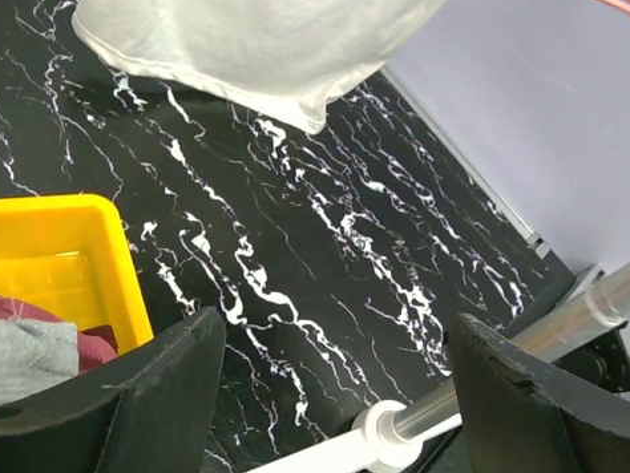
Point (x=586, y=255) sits 30.5 in from the camera.
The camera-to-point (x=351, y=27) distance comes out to 21.1 in.
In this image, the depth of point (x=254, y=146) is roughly 23.2 in.
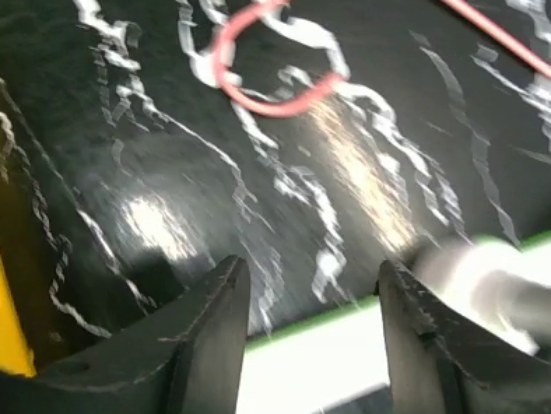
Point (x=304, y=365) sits 8.6 in from the camera.
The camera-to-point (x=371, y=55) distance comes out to 10.0 in.
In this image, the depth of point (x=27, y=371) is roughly 6.0 in.
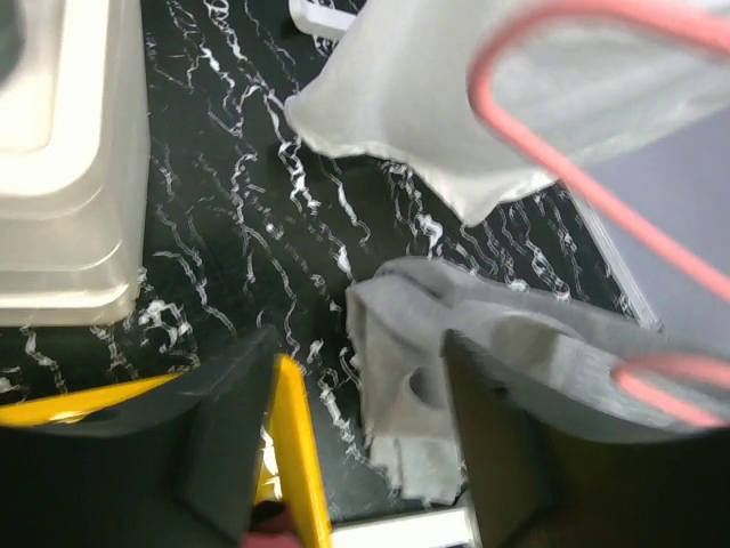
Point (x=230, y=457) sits 3.7 in from the camera.
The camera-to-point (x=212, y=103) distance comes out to 18.5 in.
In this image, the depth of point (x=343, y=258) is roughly 19.1 in.
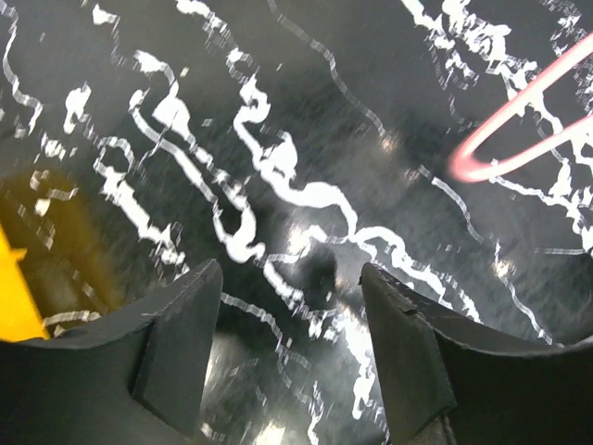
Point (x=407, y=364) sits 3.8 in from the camera.
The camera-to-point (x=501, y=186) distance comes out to 8.0 in.
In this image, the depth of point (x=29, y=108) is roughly 7.1 in.
